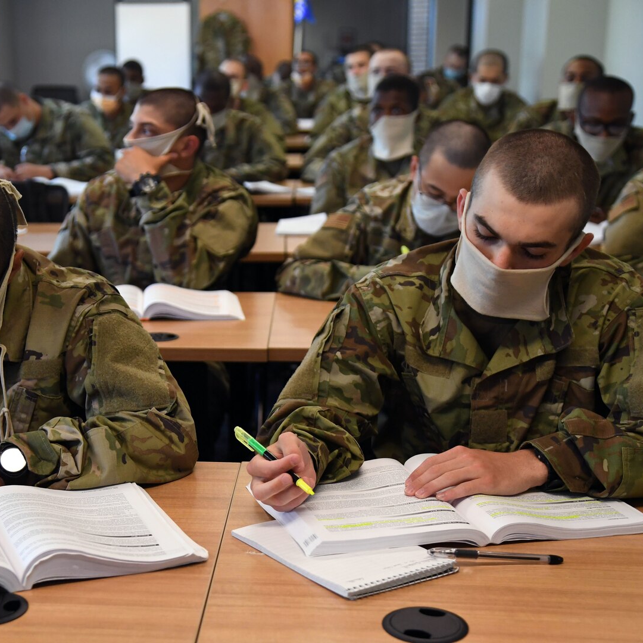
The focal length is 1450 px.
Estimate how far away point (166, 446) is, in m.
1.718
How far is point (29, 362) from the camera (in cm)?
178.7
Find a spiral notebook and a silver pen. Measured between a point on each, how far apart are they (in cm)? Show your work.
Spiral notebook: at (347, 565), depth ≈ 148.7 cm
Silver pen: at (493, 554), depth ≈ 151.4 cm
Gap in the image plane ≈ 15.4 cm
Depth gap = 151.4 - 148.7 = 2.7 cm
Total distance = √(gap in the image plane² + depth gap²) = √(15.4² + 2.7²) = 15.6 cm
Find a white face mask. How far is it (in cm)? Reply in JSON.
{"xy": [502, 281], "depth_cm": 170.4}
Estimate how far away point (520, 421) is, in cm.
181.0
